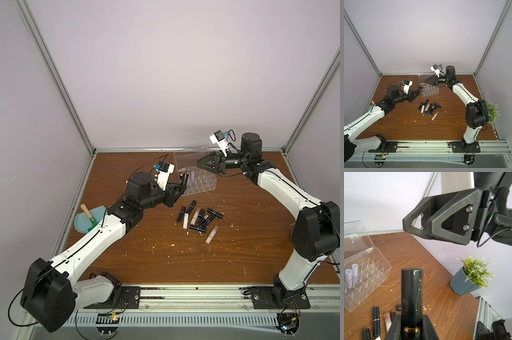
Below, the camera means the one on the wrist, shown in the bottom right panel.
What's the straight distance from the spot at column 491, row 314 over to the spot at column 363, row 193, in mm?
913
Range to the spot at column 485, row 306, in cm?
64.1
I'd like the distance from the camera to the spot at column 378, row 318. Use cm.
25.7
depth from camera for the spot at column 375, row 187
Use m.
0.427
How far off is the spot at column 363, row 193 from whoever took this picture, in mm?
400
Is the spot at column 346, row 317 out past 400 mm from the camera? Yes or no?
No.
